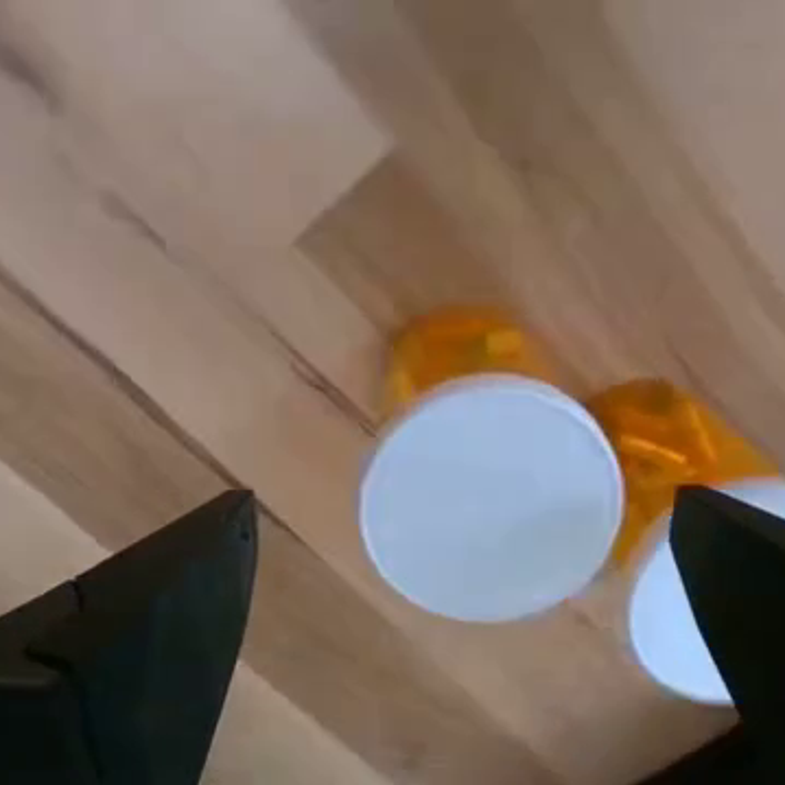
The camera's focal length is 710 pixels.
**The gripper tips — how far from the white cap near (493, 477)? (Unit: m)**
0.010 m

